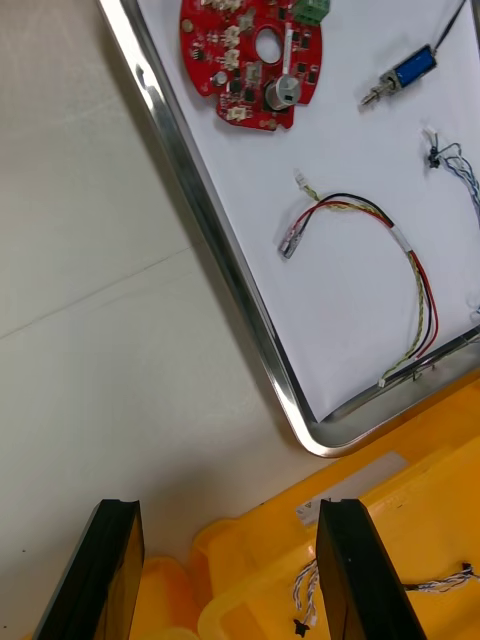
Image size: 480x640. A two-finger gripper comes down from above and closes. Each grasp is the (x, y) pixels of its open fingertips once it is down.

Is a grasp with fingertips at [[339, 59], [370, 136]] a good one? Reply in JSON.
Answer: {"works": false, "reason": "misses"}

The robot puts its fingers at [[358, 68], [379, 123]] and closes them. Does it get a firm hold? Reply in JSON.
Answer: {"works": false, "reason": "slips"}

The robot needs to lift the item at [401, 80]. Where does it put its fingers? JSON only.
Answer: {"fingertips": [[383, 51], [405, 106]]}

